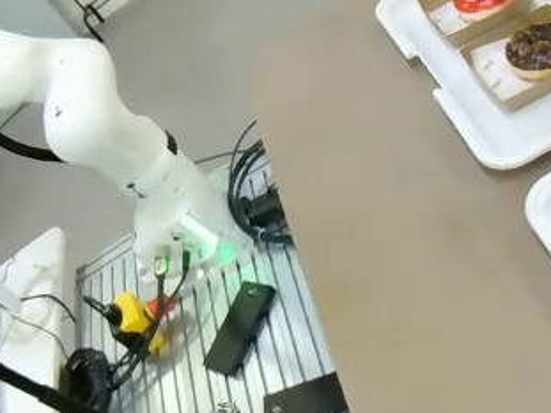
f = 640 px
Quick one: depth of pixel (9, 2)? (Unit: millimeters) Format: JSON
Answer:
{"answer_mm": 3970}
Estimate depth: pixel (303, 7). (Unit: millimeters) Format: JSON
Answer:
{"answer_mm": 2987}
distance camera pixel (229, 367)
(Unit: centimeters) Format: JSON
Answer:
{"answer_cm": 91.8}
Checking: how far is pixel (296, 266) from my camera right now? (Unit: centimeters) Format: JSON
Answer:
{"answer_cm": 97.3}
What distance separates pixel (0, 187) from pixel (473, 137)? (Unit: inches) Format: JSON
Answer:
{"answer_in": 147.4}
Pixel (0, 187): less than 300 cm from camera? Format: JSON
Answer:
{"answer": false}
